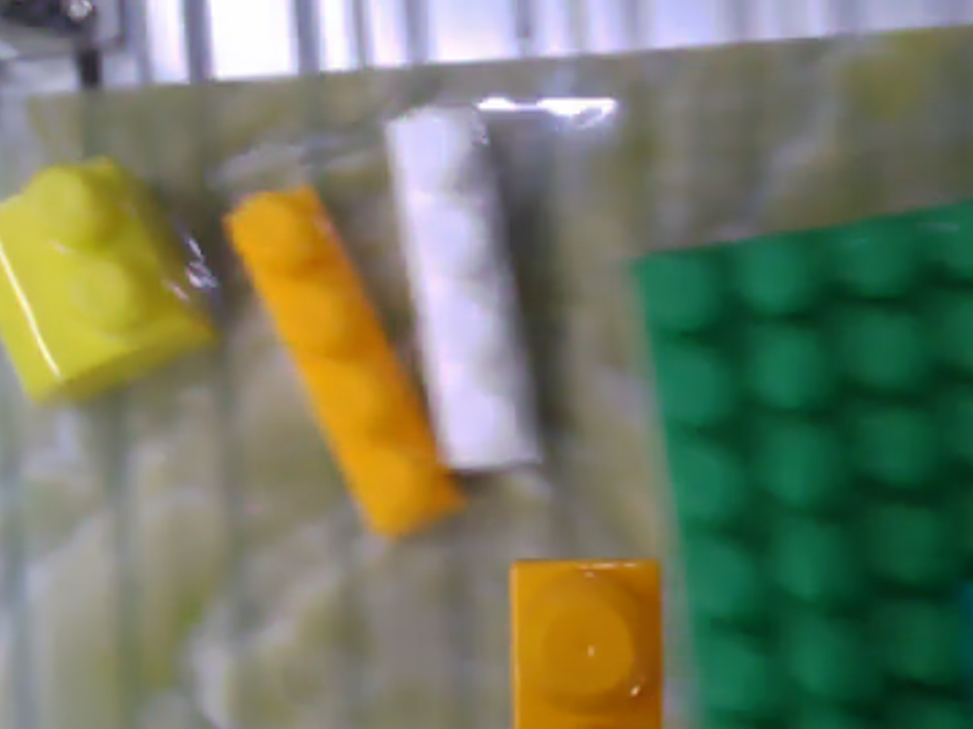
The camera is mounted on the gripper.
At what distance from the camera does the square yellow brick seen at [74, 256] appear?
Answer: 40 centimeters
Does the yellow-orange bar seen at [280, 226] have a width larger than 5 centimeters?
Answer: No
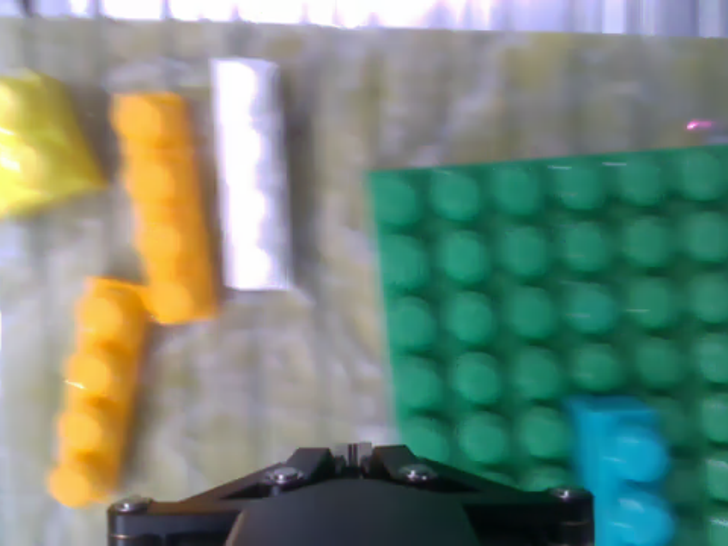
At what distance from the camera does the baseplate seen at [627, 273] appear?
Answer: 36 centimeters
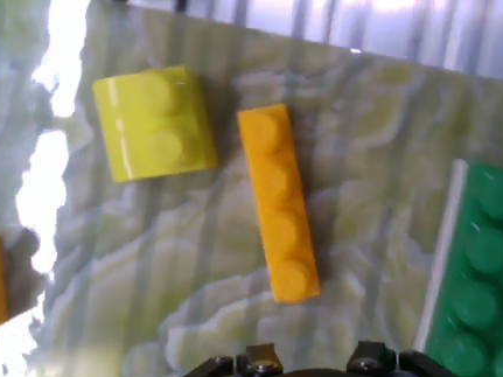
At what distance from the camera does the yellow-orange brick seen at [263, 121] appear?
Answer: 32 centimeters
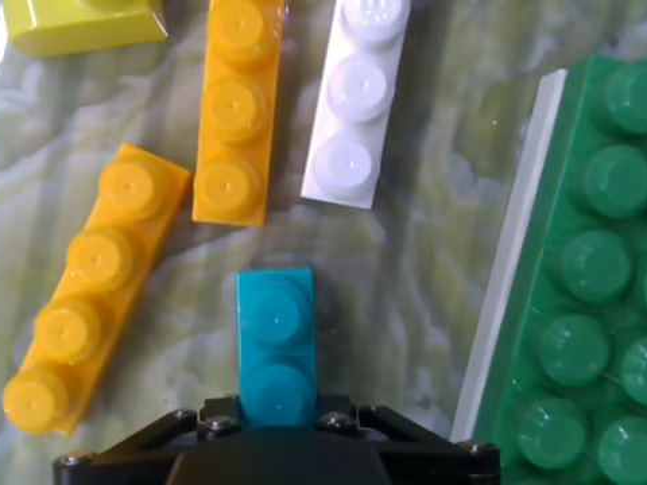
At what distance from the camera does the yellow-orange bar seen at [112, 256] appear?
Answer: 24 centimeters
